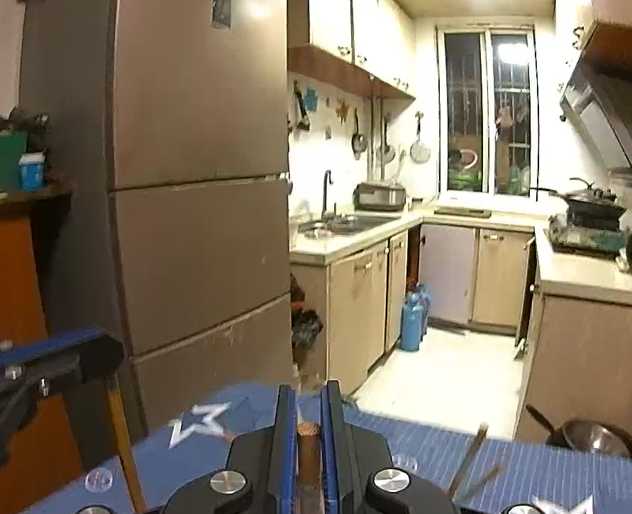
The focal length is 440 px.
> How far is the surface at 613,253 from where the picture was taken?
Around 1.62 m.
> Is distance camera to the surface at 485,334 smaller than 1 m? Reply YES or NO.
NO
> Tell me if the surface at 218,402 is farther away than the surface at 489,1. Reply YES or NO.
NO
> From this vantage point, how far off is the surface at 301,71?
Close to 2.29 m.
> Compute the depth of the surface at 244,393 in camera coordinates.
Around 0.79 m.
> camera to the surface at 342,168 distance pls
It's roughly 2.97 m from the lens.
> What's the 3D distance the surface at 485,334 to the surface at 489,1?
About 2.33 m, straight-line.
